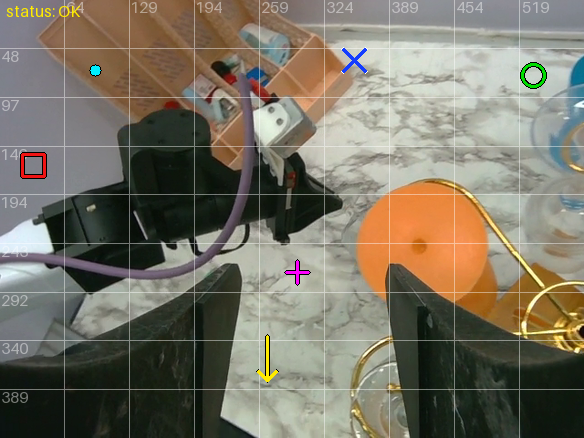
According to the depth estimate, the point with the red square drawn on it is 725 millimetres from the camera.
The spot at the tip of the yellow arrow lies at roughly 593 millimetres from the camera.
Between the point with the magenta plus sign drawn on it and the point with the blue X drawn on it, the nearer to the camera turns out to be the point with the magenta plus sign drawn on it.
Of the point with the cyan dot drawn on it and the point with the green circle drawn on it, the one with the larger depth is the point with the cyan dot drawn on it.
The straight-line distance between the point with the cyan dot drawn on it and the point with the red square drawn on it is 202 millimetres.
